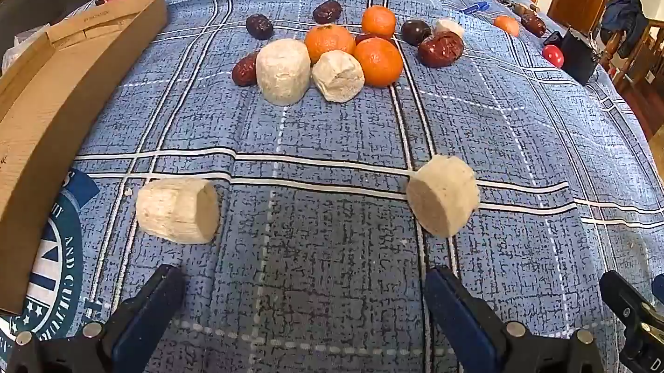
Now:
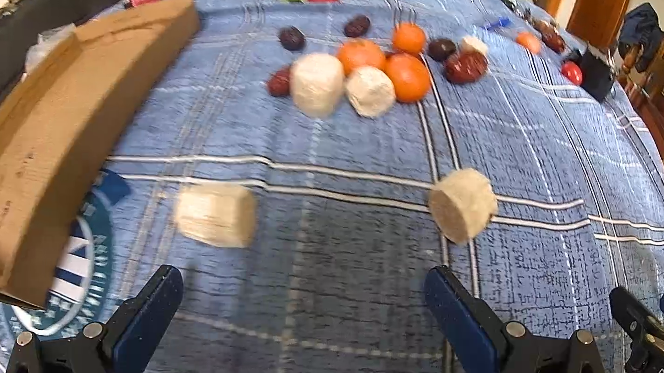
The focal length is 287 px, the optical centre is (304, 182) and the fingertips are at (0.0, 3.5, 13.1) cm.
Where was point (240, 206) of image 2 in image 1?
[202, 201]
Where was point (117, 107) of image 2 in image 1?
[85, 105]
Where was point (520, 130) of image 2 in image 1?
[499, 112]
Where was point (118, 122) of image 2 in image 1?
[86, 120]
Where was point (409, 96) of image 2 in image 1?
[380, 79]
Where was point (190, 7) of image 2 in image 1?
[158, 0]
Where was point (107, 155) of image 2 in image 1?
[75, 154]
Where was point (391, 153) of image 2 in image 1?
[361, 138]
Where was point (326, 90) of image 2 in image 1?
[292, 76]
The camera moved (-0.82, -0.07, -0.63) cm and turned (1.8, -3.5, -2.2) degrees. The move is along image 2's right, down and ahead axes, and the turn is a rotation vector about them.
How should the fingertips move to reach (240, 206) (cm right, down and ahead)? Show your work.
In image 1: (202, 201)
Lens distortion: too large to triangulate
Depth by eye ≈ 11.3 cm
Right of the camera = (x - centre x) × depth / focal length = (240 - 304) × 11.3 / 287 = -2.5 cm
Down from the camera = (y - centre y) × depth / focal length = (206 - 182) × 11.3 / 287 = 0.9 cm
From the fingertips = (right, down, depth) - fingertips = (-2.5, 0.9, 11.3) - (0.0, 3.5, 13.1) = (-2.5, -2.6, -1.8) cm
Would the fingertips close on that exact spot? no
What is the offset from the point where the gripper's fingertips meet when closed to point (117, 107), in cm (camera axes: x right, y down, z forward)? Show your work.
In image 1: (85, 105)
Lens distortion: too large to triangulate
Depth by eye ≈ 16.1 cm
Right of the camera ≈ -12.7 cm
Down from the camera ≈ -5.2 cm
From the fingertips = (right, down, depth) - fingertips = (-12.7, -5.2, 16.1) - (0.0, 3.5, 13.1) = (-12.7, -8.7, 3.0) cm
Would the fingertips close on that exact spot? no
